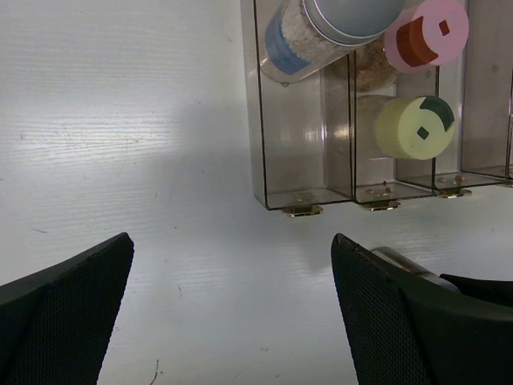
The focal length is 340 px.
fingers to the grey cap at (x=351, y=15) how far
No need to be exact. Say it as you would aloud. Five inches.
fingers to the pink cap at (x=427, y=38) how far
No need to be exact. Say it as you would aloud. Eight inches.
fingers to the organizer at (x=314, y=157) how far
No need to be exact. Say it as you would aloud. Nine inches.
